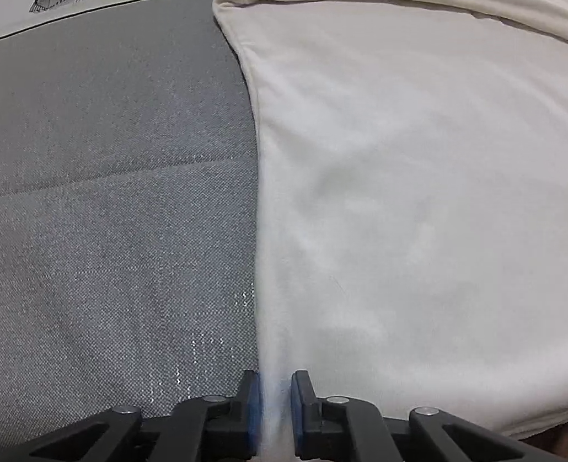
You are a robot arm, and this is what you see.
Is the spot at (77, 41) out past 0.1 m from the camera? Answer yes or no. Yes
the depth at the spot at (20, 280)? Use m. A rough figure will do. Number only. 0.18
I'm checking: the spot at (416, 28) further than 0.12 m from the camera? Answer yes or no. Yes
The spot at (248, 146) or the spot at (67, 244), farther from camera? spot at (248, 146)
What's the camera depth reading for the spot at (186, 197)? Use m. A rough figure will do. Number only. 0.21
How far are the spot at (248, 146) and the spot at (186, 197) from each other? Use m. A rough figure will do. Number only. 0.05
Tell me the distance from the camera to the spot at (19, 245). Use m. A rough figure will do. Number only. 0.19
